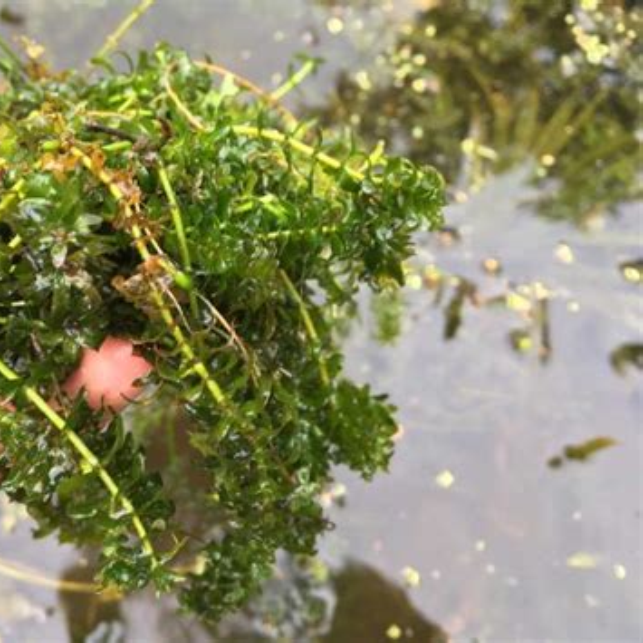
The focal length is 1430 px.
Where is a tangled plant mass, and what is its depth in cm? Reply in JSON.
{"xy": [153, 274], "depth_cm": 30.2}
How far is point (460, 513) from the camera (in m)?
0.514
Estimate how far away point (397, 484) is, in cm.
51.7
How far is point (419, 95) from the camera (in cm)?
55.0
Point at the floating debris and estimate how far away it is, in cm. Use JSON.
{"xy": [582, 451], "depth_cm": 51.7}
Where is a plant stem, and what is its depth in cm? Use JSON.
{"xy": [47, 413], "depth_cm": 32.0}
